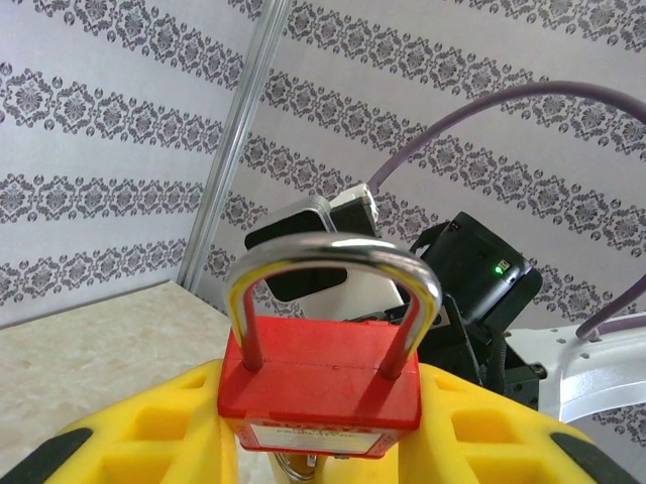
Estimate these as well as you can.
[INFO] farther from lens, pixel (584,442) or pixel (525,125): Pixel (525,125)
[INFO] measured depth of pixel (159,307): 787 mm
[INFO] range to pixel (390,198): 747 mm
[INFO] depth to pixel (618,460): 633 mm
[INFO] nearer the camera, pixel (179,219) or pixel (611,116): Pixel (611,116)
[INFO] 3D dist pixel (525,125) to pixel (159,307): 741 mm
